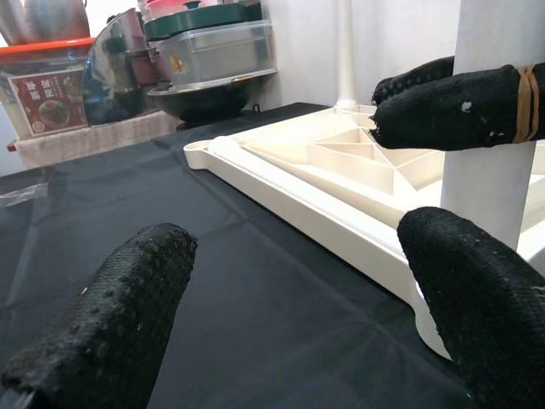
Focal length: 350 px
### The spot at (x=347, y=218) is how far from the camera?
27.8 cm

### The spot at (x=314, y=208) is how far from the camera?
30.7 cm

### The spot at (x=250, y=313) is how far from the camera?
24.5 cm

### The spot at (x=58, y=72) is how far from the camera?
108.9 cm

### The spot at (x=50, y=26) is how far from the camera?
108.6 cm

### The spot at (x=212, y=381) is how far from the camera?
19.7 cm

